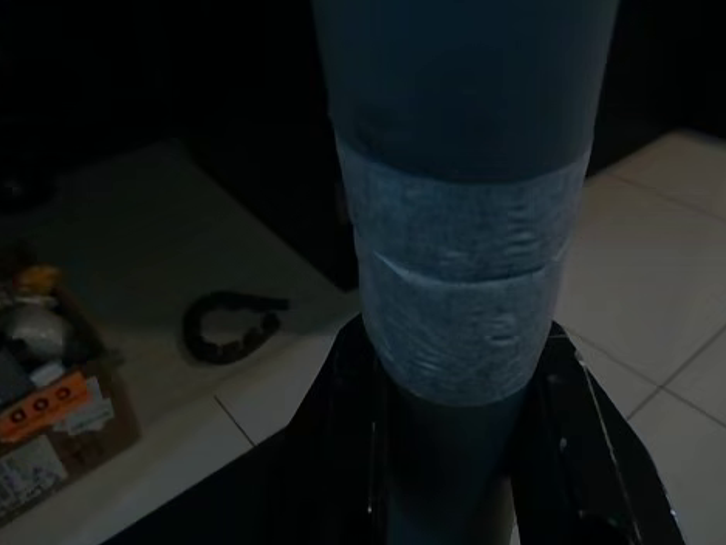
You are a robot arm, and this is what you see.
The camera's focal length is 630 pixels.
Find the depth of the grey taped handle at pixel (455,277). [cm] around 6.0 cm
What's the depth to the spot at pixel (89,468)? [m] around 1.026 m
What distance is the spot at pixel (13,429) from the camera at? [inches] around 36.3 in
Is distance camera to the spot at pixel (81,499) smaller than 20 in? no
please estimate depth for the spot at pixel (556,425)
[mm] around 74 mm
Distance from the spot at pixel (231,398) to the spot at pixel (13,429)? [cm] around 32.9 cm
